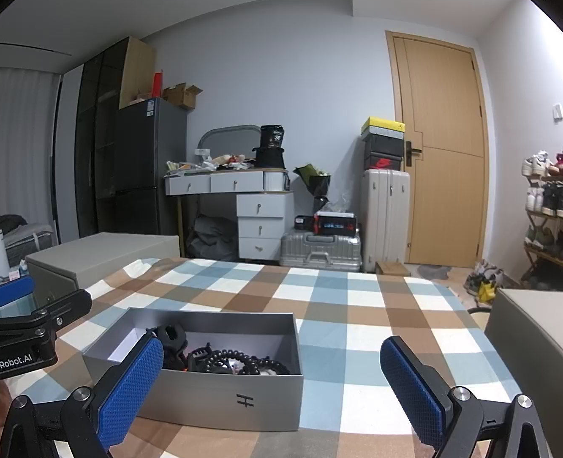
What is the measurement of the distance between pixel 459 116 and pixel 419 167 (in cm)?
66.9

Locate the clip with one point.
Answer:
[172, 339]

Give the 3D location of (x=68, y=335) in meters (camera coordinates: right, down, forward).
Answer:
(-0.308, 0.142, 0.258)

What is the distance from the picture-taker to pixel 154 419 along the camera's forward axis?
158mm

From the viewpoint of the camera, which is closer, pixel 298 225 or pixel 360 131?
pixel 298 225

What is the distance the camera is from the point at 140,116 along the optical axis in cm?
181.8

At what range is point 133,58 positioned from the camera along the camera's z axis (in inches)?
75.08

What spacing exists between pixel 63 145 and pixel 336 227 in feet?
10.050

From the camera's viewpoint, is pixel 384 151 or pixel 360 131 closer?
pixel 384 151

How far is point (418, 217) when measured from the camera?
78.69 inches

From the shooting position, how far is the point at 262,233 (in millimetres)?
1813

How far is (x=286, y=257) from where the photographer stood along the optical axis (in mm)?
1539

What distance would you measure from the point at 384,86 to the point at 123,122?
2.262 m

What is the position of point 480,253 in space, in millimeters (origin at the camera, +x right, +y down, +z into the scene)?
(1821, 152, 1861)

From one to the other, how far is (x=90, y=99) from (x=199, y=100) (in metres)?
1.280

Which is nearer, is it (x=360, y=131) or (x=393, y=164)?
(x=393, y=164)

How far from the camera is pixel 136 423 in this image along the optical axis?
0.150 metres

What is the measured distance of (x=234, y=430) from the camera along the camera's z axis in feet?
0.529
